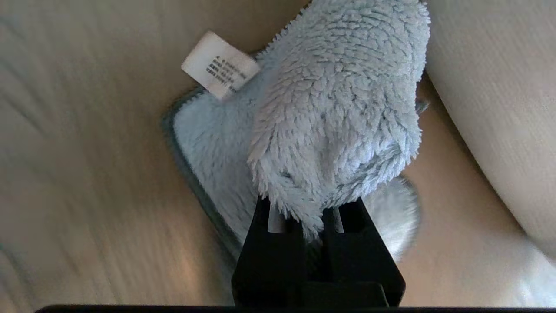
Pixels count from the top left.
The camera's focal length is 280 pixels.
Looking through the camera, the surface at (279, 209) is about 9 centimetres away.
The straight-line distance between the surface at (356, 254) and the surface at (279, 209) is 3 centimetres.
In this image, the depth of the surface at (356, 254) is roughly 8 centimetres.
